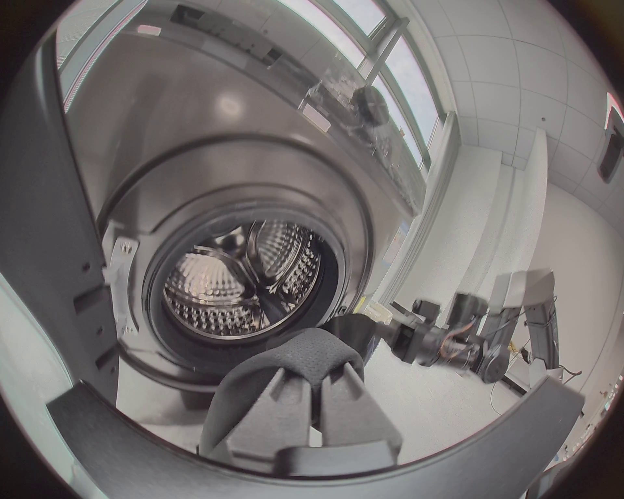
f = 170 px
Is the separation between the surface at (409,372) and the camera under 0.4 m? Write 1 for yes and 0 for no. 0
Tell me the distance from the viewpoint to the surface at (399,270). 1.845 m
From where this photo was taken, how far away is the surface at (407,286)? 2.151 m
nearer the camera? the surface at (397,268) or the surface at (358,203) the surface at (358,203)
Determine whether the surface at (233,197) is positioned at a distance of less than 0.31 m from the camera. Write 1 for yes and 0 for no. 1
need distance the surface at (407,286) to the surface at (233,197) 2.523 m
